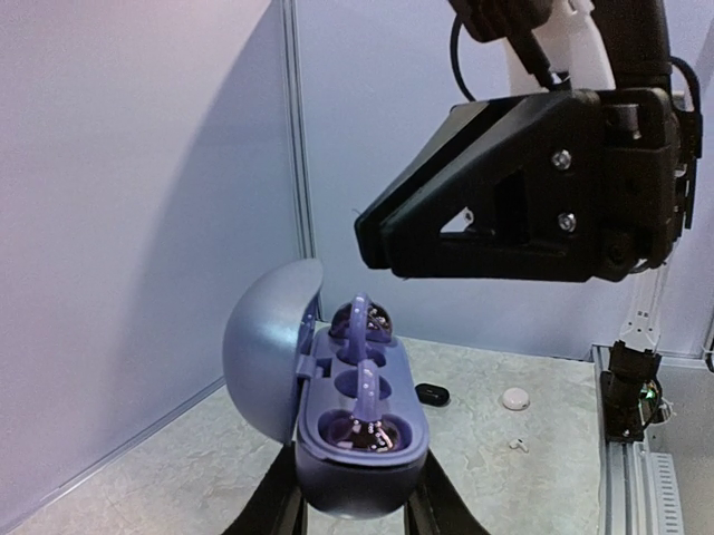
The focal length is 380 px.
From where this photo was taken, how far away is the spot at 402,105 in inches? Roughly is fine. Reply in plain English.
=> 31 in or so.
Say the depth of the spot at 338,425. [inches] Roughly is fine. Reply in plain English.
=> I'd estimate 3 in.
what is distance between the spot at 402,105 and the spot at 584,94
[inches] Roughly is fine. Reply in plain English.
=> About 30 in.
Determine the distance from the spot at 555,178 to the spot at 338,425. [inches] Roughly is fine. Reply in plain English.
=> They're about 4 in apart.
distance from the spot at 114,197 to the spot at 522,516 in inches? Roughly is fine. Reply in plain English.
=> My estimate is 30 in.
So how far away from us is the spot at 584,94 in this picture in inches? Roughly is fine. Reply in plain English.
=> Looks like 4 in.
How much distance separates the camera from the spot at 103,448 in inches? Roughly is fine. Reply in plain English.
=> Close to 20 in.
